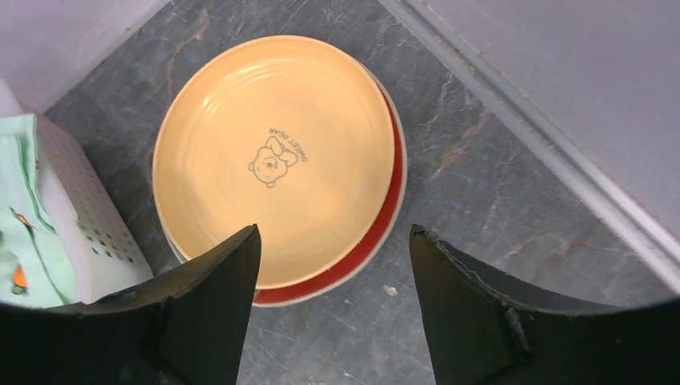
Give the depth of the spot at pixel [149, 345] relative to the camera. Use centimeters. Number only.
6.2
Quick one: depth of the spot at pixel [211, 338] in centimeters? Number only.
9.0
is the camera less than 18 cm away from the spot at pixel [325, 104]
True or false?
False
camera to the spot at pixel [492, 197] distance pls
Use centimeters. Number only.
26.0
